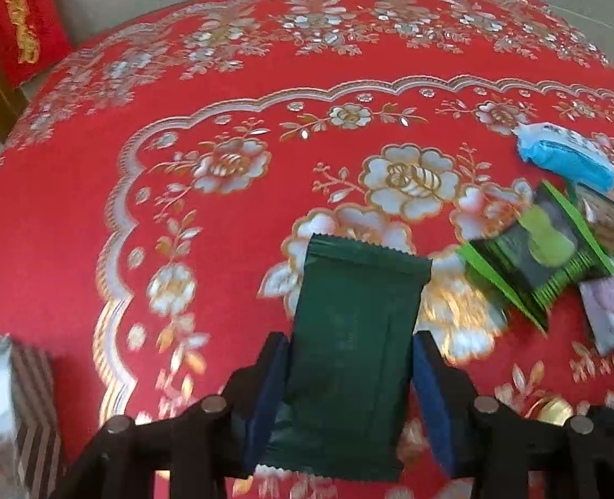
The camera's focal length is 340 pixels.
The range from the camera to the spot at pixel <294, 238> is 170 mm.
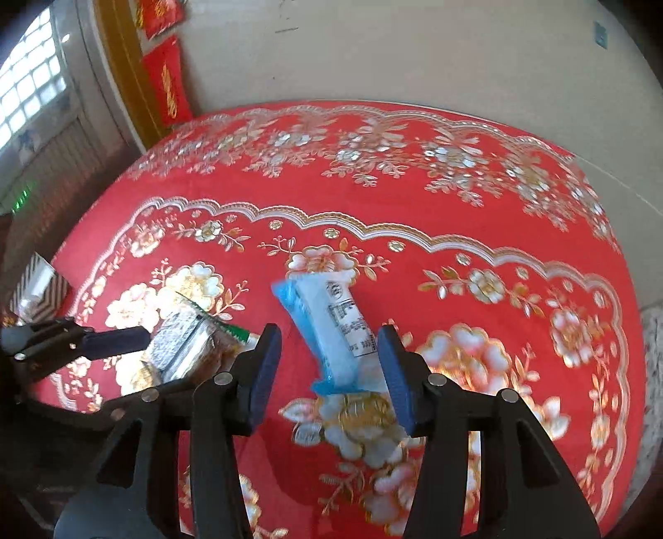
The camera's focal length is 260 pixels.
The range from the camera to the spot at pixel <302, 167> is 261 mm.
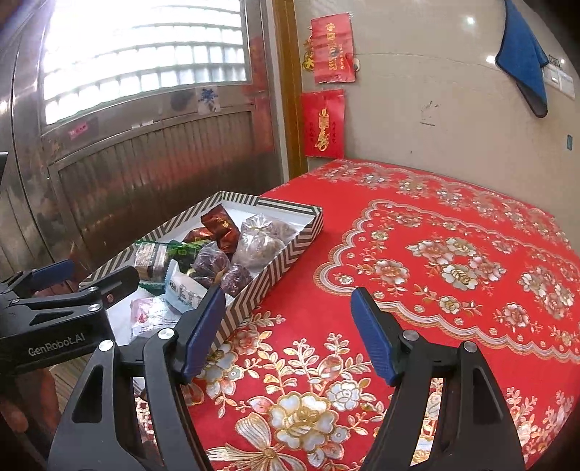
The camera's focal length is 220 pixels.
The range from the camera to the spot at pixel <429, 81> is 454 mm.
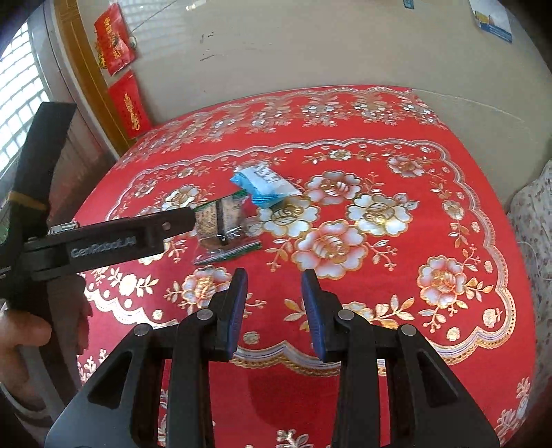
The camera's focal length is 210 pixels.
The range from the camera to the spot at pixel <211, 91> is 532 mm.
